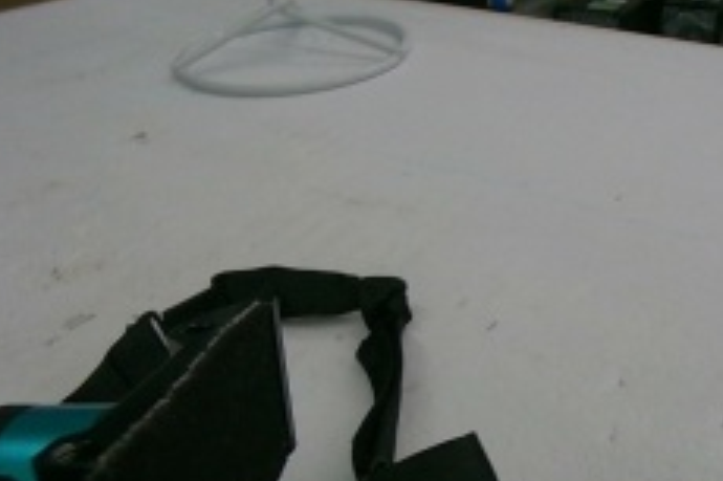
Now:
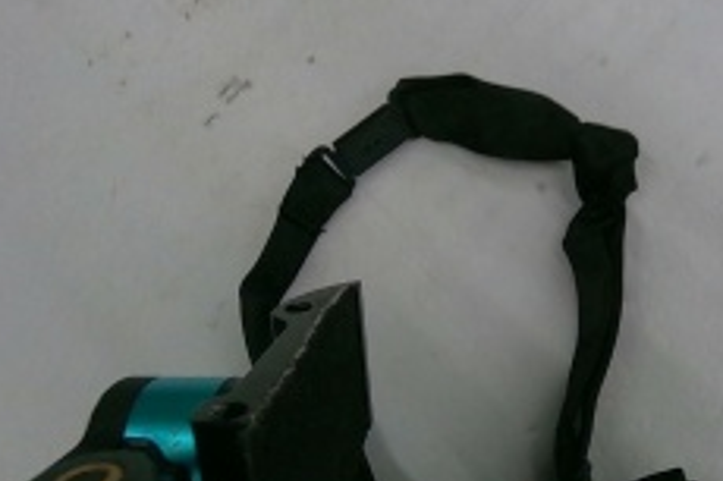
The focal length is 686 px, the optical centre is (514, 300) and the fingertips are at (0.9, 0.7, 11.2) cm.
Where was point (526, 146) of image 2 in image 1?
[322, 303]
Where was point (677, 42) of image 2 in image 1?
[433, 251]
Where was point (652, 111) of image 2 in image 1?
[420, 285]
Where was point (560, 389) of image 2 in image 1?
[354, 431]
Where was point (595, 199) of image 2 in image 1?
[379, 323]
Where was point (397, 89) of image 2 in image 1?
[217, 275]
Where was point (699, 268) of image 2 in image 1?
[471, 359]
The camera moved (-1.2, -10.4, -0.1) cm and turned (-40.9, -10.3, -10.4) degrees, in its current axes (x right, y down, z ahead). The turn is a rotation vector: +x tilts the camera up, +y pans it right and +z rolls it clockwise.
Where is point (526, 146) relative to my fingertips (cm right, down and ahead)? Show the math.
In image 1: (322, 303)
Lens distortion: small
With the camera's turn undone = (322, 303) rotated by (40.9, 10.3, 10.4) degrees = (472, -314)
Shift in y = -314 - 146 = -460 px
Pixels from centre = -314 - 300 = -614 px
Depth = (focal length * move down - pixels from centre * move ahead) / shift = (686 * (-10.4) - (-614) * (-0.1)) / (-460) = (-7134.4 - 61.4) / (-460) = -7195.8 / (-460) = 15.6 cm
Right of the camera = (x - centre x) * depth / focal length = (526 - 514) * 15.6 / 686 = 0.3 cm
Down from the camera = (y - centre y) * depth / focal length = (146 - 300) * 15.6 / 686 = -3.5 cm
Offset = (right, down, depth) - fingertips = (0.3, -3.5, 15.6) - (0.9, 0.7, 11.2) = (-0.6, -4.2, 4.4) cm
Is that point where the fingertips would close? no
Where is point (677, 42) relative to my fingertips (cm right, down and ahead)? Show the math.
In image 1: (433, 251)
Lens distortion: small
With the camera's turn undone = (433, 251) rotated by (40.9, 10.3, 10.4) degrees = (628, -391)
Shift in y = -391 - 42 = -433 px
Pixels from centre = -391 - 300 = -691 px
Depth = (focal length * move down - pixels from centre * move ahead) / shift = (686 * (-10.4) - (-691) * (-0.1)) / (-433) = (-7134.4 - 69.1) / (-433) = -7203.5 / (-433) = 16.6 cm
Right of the camera = (x - centre x) * depth / focal length = (677 - 514) * 16.6 / 686 = 3.9 cm
Down from the camera = (y - centre y) * depth / focal length = (42 - 300) * 16.6 / 686 = -6.2 cm
Offset = (right, down, depth) - fingertips = (3.9, -6.2, 16.6) - (0.9, 0.7, 11.2) = (3.0, -6.9, 5.4) cm
Is that point where the fingertips would close? no
